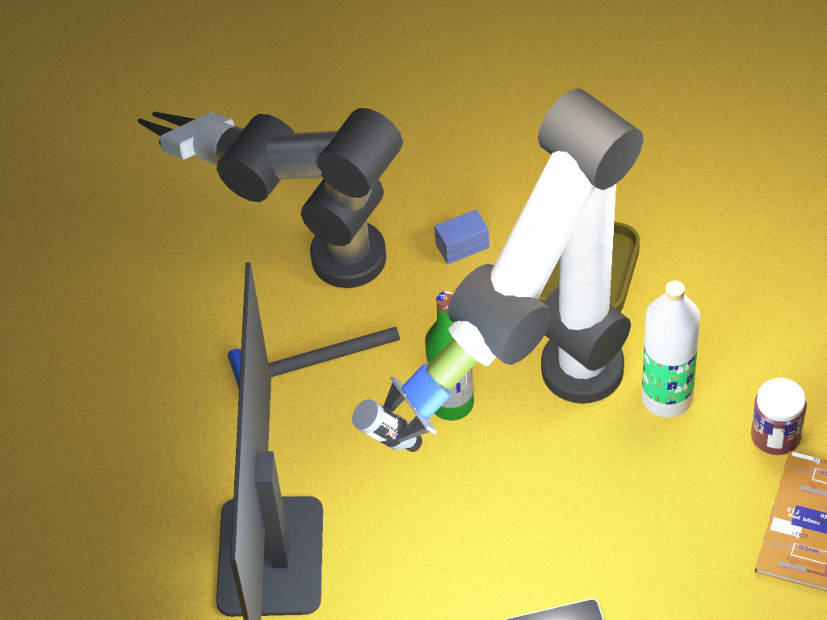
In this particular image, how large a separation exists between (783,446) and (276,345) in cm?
89.4

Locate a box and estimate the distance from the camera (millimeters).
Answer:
[462,236], 4120 millimeters

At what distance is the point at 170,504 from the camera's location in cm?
389.2

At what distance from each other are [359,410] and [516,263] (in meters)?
0.332

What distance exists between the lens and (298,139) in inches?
153.70

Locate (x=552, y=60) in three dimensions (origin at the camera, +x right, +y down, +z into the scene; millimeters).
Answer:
(265, -476, 4429)

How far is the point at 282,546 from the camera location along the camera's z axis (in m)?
3.743

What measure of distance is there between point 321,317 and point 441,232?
10.34 inches

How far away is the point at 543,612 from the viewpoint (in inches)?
146.87

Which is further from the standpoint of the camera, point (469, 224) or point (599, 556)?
point (469, 224)

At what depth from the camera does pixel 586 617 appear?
3.722 meters

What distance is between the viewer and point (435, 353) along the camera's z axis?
150.16 inches

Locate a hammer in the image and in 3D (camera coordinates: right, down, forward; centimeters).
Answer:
[320, 353], at (-16.1, 7.5, 402.7)

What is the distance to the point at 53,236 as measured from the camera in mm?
4236

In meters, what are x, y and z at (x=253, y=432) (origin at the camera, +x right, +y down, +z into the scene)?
(-0.246, 0.189, 3.587)

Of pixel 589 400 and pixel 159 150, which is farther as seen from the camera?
pixel 159 150

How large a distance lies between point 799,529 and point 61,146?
5.109 feet

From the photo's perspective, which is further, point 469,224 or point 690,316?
point 469,224

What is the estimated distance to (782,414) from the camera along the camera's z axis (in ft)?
12.464
